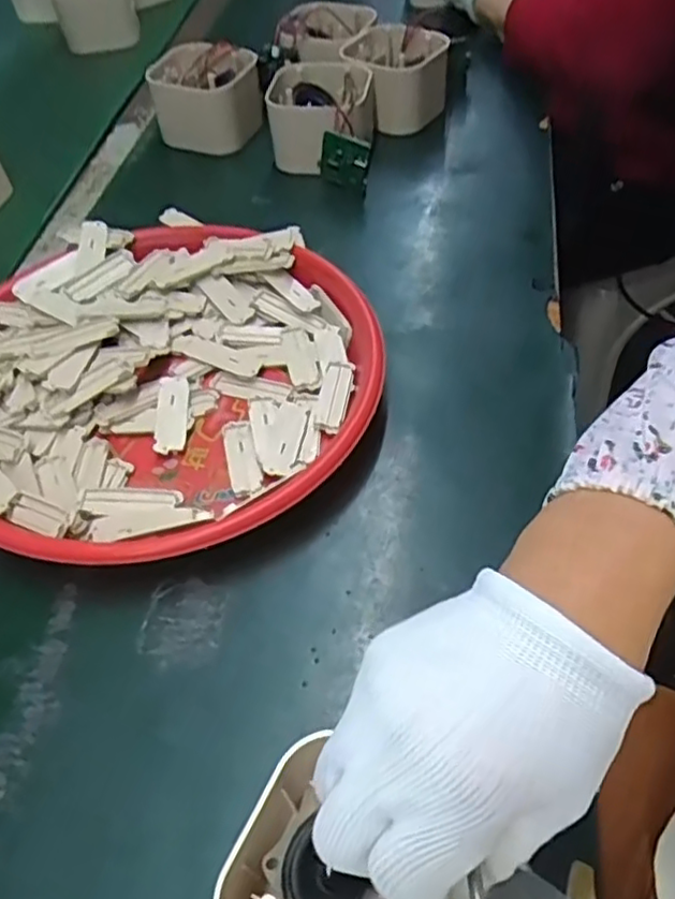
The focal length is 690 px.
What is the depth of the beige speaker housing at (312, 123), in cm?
63.1
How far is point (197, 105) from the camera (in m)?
0.630
